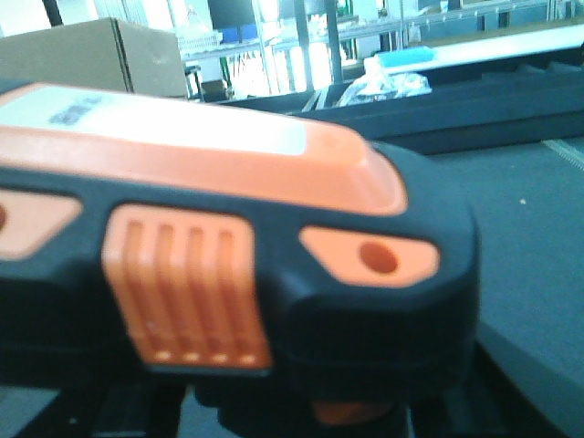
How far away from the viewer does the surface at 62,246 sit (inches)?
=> About 2.4 in.
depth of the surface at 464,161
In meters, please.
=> I'd estimate 0.707 m.
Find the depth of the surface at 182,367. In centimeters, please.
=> Estimated at 7.0 cm.
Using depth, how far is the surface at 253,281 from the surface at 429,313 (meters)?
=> I'd say 0.024 m.
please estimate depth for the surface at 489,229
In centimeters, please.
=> The surface at 489,229 sits about 50.8 cm away.
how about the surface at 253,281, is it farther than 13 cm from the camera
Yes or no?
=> no
